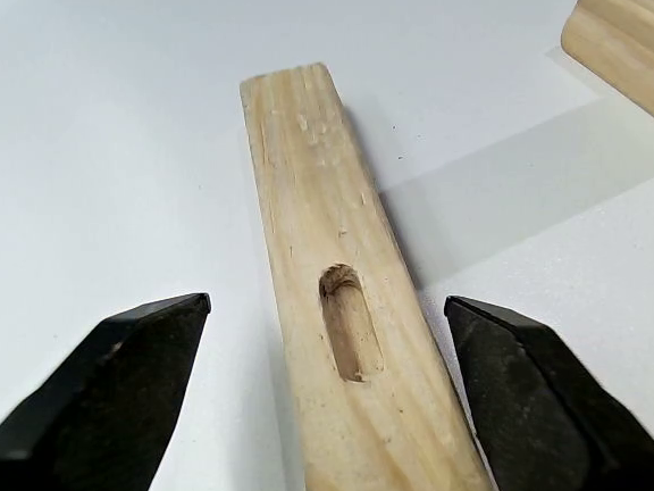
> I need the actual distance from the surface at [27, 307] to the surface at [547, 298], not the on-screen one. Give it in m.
0.202 meters
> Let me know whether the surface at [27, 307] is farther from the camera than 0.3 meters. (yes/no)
no
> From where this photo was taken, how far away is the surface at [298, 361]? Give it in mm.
90 millimeters
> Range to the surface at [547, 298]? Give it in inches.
4.7 inches
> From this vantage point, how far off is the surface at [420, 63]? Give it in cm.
19.3 centimeters
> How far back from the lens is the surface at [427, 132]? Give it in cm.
16.8 centimeters
